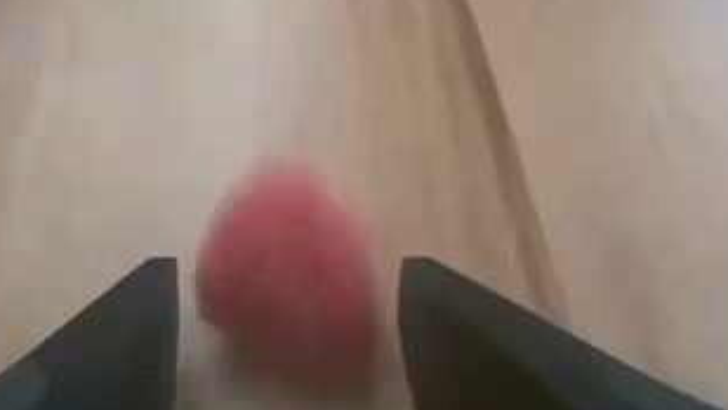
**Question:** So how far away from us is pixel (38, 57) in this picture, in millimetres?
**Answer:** About 157 mm from the camera.

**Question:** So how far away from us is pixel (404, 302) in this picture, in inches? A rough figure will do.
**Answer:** 4 in.

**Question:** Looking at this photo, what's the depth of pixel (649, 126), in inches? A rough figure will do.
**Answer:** Roughly 6 in from the viewpoint.

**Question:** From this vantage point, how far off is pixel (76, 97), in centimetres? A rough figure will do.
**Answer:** About 15 cm.

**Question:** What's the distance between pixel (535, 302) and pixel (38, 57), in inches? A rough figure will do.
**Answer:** Looks like 4 in.

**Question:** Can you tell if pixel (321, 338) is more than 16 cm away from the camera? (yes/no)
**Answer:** no

